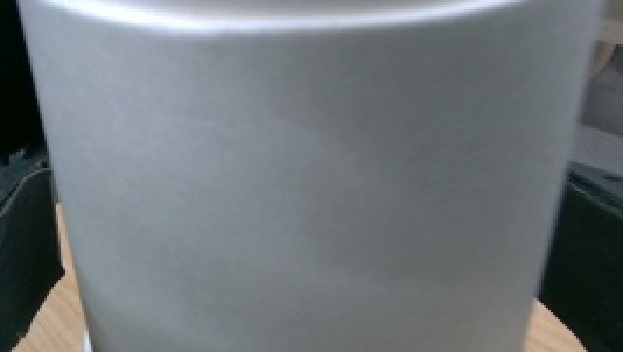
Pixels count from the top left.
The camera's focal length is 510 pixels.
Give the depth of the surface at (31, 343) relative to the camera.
I'd say 37.5 cm.
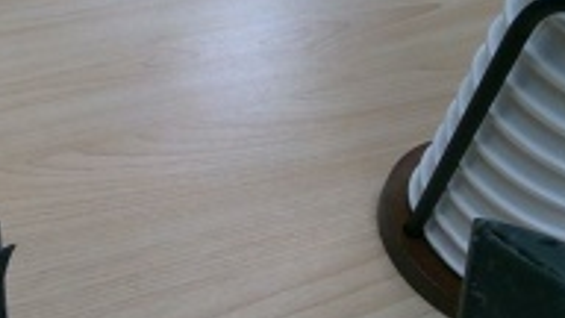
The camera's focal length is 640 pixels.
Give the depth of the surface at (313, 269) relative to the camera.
I'd say 26.4 cm.
